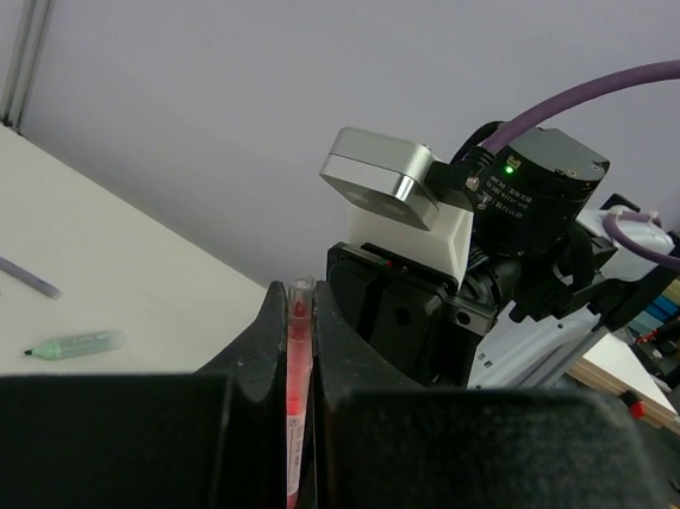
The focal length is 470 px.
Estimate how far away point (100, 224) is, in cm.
69.1
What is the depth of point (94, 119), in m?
0.800
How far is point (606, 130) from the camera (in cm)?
63.8
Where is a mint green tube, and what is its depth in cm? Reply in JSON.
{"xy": [80, 345], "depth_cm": 49.6}
